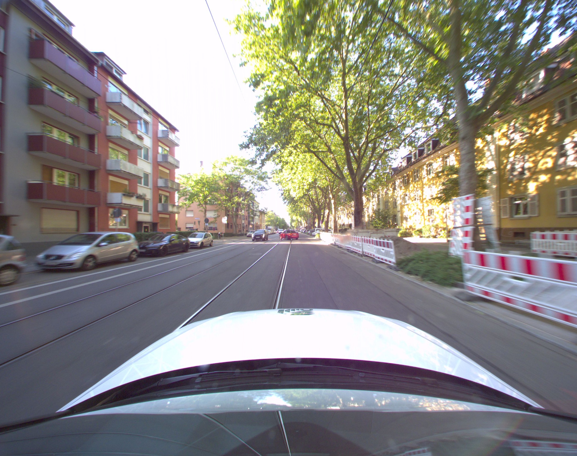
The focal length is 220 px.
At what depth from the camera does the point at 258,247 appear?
19.3 meters

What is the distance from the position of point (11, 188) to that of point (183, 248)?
9.43 metres

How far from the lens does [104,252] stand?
9818 mm

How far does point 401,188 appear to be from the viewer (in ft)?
114

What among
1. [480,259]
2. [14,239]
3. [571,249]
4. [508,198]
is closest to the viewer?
[480,259]

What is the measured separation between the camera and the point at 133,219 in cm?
2072

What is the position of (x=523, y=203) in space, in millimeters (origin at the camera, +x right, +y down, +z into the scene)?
(20495, -2013, 19194)

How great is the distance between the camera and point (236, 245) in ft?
68.9

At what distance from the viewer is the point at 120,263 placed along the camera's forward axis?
423 inches

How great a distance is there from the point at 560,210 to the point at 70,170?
109 ft

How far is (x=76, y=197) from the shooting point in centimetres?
1464

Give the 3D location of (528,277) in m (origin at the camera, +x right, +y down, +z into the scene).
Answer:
(3.92, 0.84, 3.59)

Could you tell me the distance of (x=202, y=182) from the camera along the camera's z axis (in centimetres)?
3711

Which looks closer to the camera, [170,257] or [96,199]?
[170,257]

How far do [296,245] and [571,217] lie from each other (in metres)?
18.6

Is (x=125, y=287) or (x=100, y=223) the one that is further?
(x=100, y=223)

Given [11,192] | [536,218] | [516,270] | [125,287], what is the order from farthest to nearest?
[536,218] → [11,192] → [125,287] → [516,270]

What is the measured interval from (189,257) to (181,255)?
2623 mm

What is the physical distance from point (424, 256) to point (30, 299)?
426 inches

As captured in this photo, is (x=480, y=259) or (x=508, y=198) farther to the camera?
(x=508, y=198)

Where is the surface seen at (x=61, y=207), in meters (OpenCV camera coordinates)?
(-15.75, -1.31, 14.69)

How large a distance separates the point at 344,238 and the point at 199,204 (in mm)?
34195

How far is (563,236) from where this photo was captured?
9.01 metres
